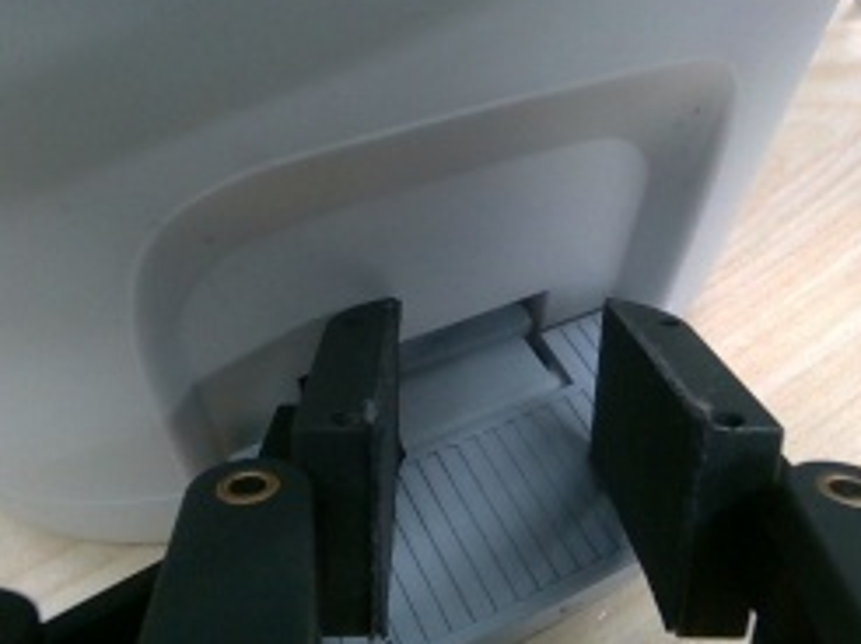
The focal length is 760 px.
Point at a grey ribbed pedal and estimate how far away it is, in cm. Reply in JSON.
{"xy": [509, 551], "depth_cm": 9.0}
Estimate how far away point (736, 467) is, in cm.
7.1
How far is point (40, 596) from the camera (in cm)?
11.8
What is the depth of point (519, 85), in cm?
7.3
